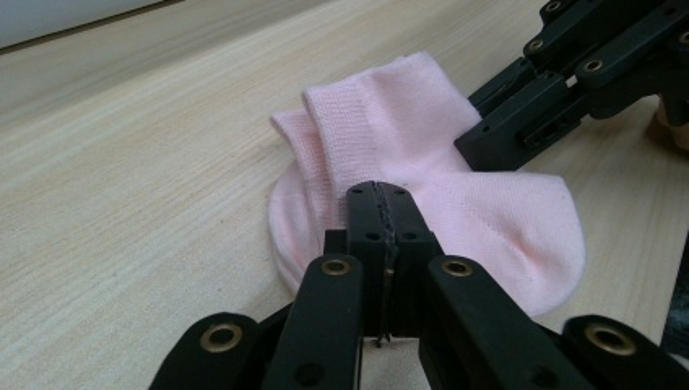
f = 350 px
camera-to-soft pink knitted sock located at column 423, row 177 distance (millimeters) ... 112
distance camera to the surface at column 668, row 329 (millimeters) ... 122
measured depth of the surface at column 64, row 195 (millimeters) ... 115
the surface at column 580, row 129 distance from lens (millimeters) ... 179
